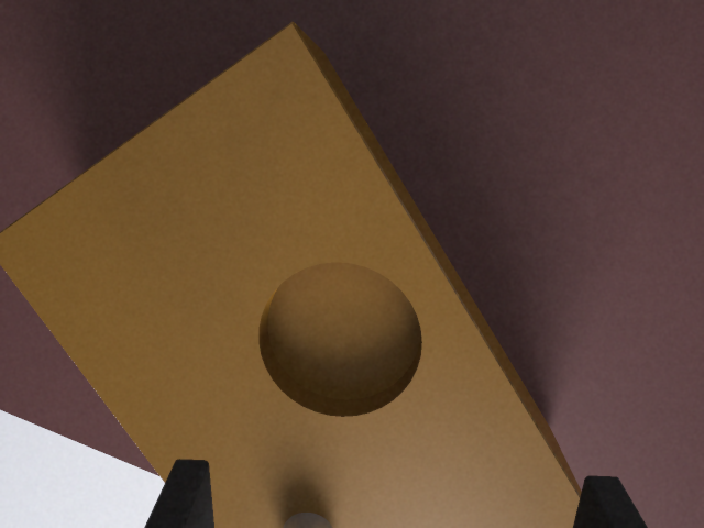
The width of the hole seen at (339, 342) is 4.6cm.
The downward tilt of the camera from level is 75 degrees.
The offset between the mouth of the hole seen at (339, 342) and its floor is 1.0cm.
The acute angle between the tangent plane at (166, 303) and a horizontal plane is 0 degrees.
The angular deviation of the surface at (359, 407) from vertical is 0 degrees.
